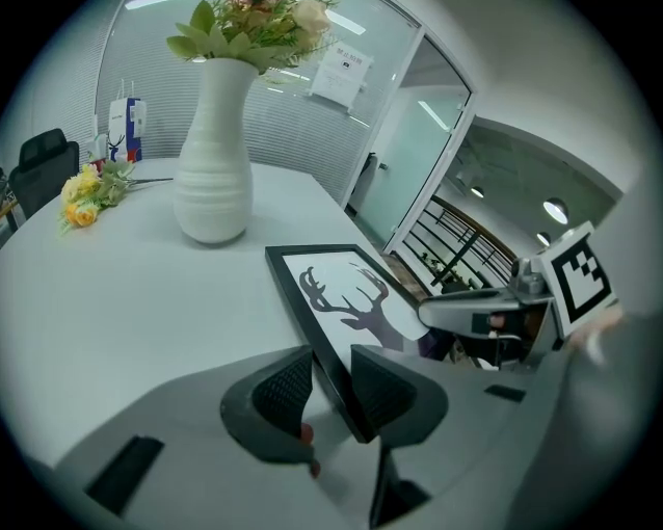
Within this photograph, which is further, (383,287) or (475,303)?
(383,287)

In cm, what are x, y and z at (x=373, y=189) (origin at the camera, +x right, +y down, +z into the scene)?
(68.2, -122.7, 236.2)

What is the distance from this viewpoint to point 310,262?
18.5 centimetres

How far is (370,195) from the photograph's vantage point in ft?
7.949

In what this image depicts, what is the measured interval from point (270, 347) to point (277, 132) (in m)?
1.303

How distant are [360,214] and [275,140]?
1967 mm

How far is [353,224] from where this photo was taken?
38.0 centimetres

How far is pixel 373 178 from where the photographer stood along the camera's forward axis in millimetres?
2337

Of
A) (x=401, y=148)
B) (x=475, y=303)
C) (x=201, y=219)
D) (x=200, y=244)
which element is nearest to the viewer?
(x=475, y=303)

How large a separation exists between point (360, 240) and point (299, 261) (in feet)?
0.589

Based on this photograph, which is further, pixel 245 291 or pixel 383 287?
pixel 383 287

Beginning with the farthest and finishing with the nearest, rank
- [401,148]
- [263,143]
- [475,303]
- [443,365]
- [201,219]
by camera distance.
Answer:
[401,148] > [263,143] > [201,219] > [475,303] > [443,365]

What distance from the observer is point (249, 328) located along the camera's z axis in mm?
126

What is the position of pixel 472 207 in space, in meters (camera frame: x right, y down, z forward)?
(4.761, -1.968, 4.087)

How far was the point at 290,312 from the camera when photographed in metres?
0.153

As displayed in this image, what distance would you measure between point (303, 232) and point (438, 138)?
2.209 meters

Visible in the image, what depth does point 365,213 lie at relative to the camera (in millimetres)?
2556

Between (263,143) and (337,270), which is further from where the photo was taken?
(263,143)

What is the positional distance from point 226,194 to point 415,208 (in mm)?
2086

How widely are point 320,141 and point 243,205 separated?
1.226m

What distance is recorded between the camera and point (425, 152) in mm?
1515

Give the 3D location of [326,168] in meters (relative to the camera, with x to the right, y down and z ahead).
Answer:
(-0.039, -0.806, 1.194)

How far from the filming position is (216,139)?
0.105 metres
